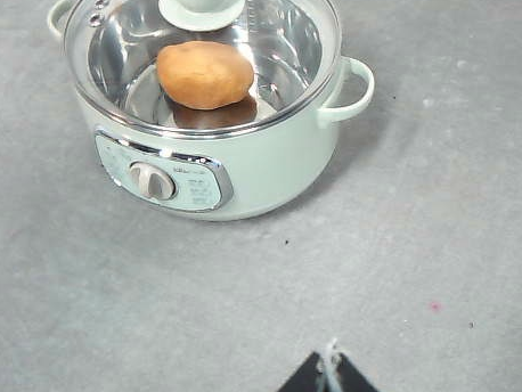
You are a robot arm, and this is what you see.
**When pixel columns are numbered from the right, which object has the smaller column index, the potato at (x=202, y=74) or the handle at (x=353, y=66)?**
The handle

**Taking max over x of the image's centre point and the handle, which would be picked, the centre or the object?**
The object

